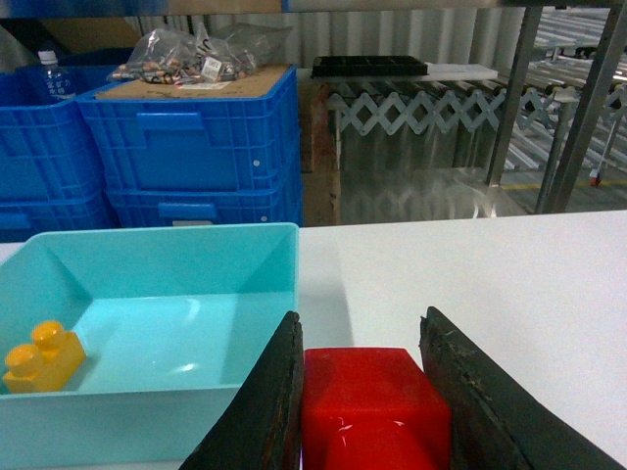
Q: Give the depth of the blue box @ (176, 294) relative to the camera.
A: 51.2 centimetres.
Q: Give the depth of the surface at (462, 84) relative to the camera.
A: 159.8 centimetres.
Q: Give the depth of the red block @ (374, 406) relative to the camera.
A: 7.9 centimetres.
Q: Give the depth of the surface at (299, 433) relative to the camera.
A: 7.7 centimetres.
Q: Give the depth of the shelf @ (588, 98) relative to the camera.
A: 94.1 centimetres.
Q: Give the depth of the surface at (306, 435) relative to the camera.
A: 7.8 centimetres.
